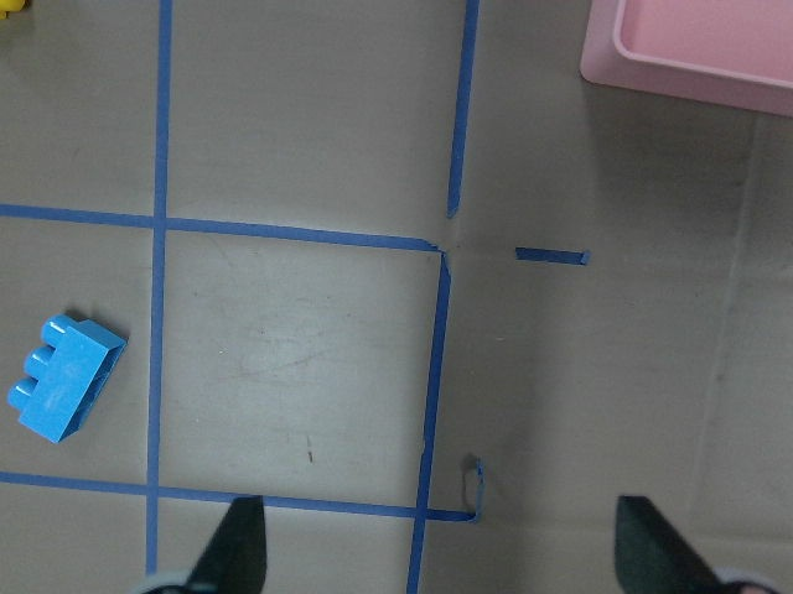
What lateral correction lines the TCP up with the blue block seen at (66, 376)?
A. 28.6 centimeters to the right
B. 28.6 centimeters to the left
B
How far must you still advance to be level with the blue block seen at (66, 376)?
A. 17.7 centimeters
B. 30.6 centimeters
B
